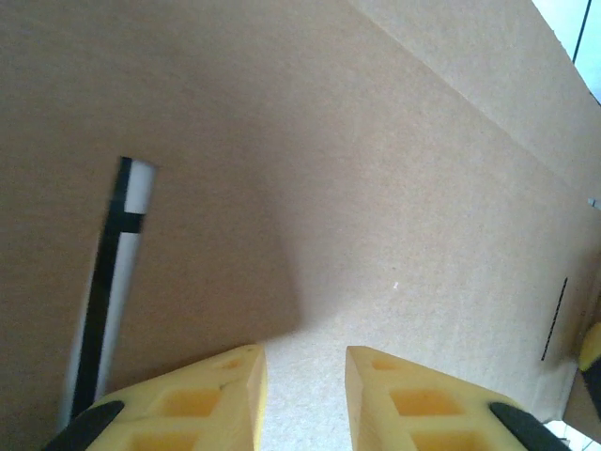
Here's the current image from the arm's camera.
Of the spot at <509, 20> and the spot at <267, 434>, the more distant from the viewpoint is the spot at <509, 20>.
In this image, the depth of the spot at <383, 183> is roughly 11.5cm.
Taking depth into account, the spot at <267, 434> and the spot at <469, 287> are 10.9cm apart.
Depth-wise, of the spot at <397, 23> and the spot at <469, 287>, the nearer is the spot at <397, 23>.
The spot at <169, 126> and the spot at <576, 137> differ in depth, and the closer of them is the spot at <169, 126>.
